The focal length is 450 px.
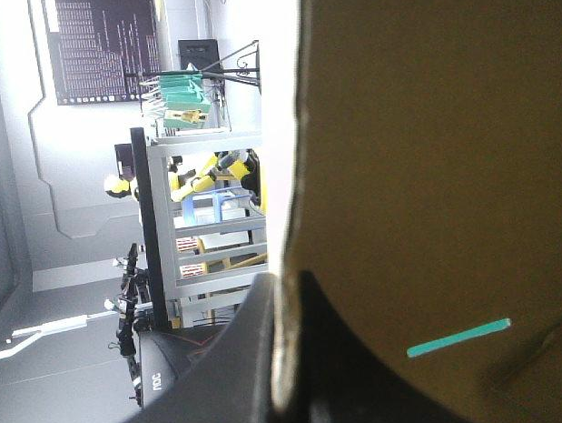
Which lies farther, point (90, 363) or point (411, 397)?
point (90, 363)

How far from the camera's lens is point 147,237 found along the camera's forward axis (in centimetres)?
140.4

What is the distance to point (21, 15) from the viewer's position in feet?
11.285

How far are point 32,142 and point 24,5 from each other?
1.055 meters

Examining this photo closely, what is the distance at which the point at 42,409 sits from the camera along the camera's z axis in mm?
2756

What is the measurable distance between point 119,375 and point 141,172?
2085 mm

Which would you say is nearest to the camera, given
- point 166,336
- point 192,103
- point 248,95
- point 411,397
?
point 411,397

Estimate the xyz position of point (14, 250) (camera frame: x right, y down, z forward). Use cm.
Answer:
(-222.5, 32.3, 381.9)

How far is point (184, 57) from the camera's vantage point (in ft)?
12.468

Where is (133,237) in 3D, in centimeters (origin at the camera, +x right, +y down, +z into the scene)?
(-133.6, 23.6, 408.7)

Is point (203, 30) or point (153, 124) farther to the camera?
point (203, 30)

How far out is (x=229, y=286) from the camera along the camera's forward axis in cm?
154.5

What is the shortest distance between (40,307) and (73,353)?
0.835m

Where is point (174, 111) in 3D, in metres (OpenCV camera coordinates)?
(-0.640, -0.604, 2.682)

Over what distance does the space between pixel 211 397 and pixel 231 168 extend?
2.696 m

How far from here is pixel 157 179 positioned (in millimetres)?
1377

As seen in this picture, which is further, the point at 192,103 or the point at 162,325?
the point at 192,103

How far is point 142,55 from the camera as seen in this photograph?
3.726 m

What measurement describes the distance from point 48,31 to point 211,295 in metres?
3.031

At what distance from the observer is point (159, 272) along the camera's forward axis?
4.712 feet

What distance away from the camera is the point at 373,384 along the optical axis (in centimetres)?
7.0

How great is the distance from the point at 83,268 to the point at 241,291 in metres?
2.934

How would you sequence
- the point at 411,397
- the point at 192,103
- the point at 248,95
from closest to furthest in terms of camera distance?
1. the point at 411,397
2. the point at 192,103
3. the point at 248,95
